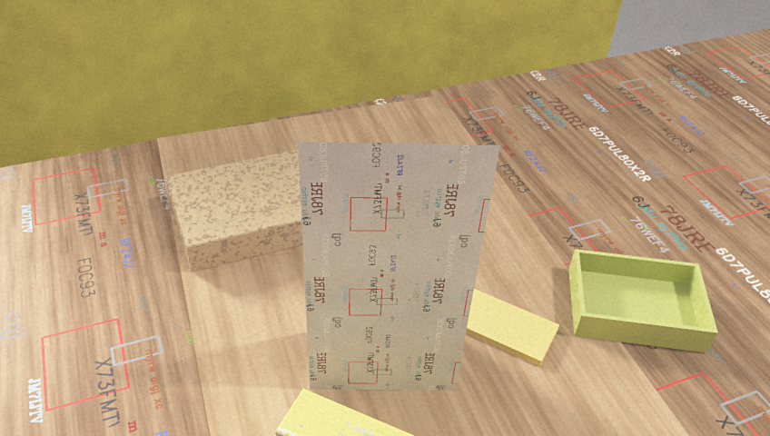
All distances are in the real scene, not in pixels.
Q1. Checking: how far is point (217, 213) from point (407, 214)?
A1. 0.199 metres

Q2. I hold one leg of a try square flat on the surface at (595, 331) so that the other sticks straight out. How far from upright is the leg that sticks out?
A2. 90 deg

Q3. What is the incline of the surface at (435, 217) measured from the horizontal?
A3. 90 deg

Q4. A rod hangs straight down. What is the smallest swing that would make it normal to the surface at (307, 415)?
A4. 0 deg

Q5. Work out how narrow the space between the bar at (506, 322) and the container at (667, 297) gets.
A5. 0.010 metres

